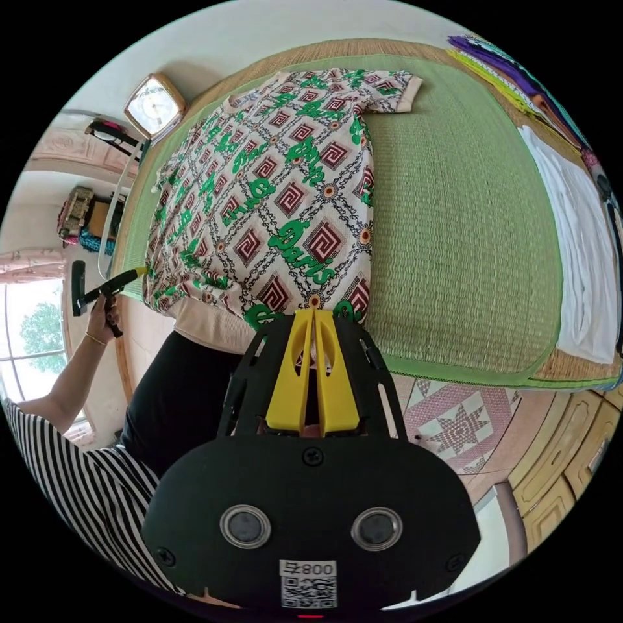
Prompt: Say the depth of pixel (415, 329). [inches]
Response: About 5.9 in.

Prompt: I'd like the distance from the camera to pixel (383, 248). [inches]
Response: About 6.2 in.

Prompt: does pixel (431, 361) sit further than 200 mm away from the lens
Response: no

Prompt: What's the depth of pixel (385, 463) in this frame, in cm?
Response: 4.1 cm, roughly.

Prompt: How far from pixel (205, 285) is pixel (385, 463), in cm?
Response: roughly 24.6 cm

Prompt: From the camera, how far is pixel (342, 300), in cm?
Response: Roughly 16.7 cm from the viewpoint.

